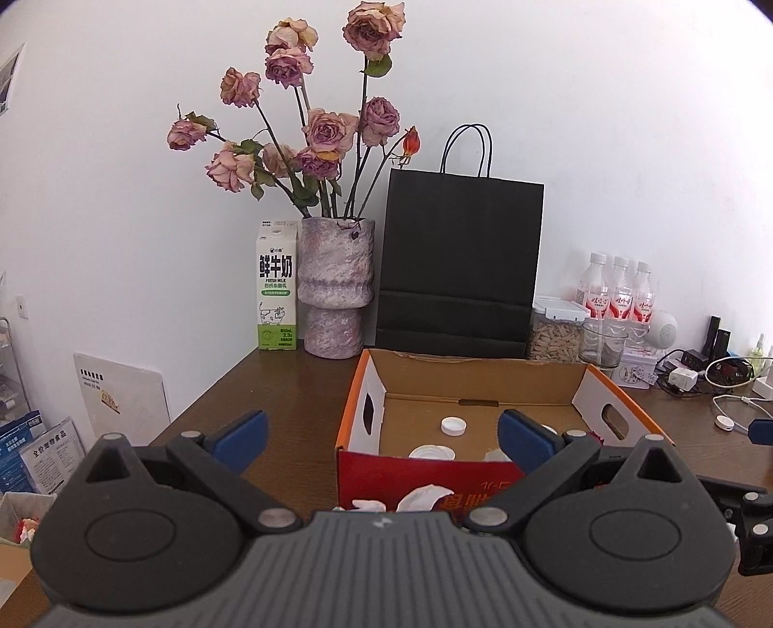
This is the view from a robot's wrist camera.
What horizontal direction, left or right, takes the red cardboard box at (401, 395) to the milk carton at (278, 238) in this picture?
Left

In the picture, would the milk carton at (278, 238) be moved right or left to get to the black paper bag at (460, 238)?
Right

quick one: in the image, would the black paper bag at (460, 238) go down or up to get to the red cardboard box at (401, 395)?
Down

